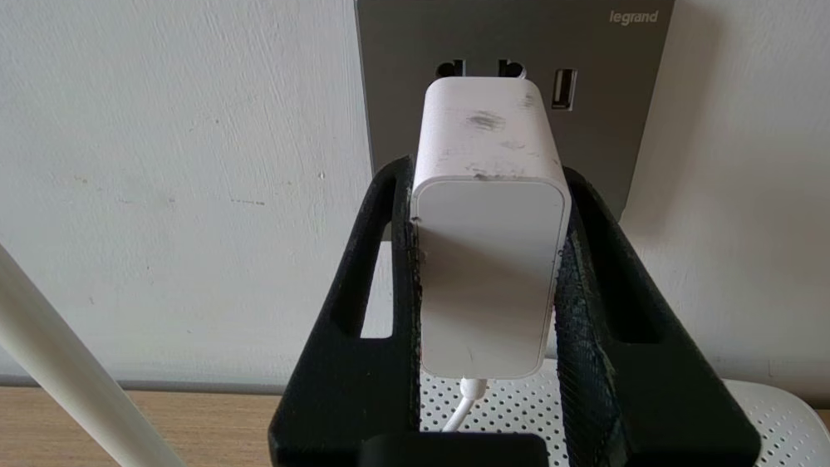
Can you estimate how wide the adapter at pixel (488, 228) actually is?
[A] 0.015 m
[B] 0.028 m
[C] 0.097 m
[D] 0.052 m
B
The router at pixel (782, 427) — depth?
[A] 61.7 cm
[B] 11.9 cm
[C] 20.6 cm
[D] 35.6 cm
C
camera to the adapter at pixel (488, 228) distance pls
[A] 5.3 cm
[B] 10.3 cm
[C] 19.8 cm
B
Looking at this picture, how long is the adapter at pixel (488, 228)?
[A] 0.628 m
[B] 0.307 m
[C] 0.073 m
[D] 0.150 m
C
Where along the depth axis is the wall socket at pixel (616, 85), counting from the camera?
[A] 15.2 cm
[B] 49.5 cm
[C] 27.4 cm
A
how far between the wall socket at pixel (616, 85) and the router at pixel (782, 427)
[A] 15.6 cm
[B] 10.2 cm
A
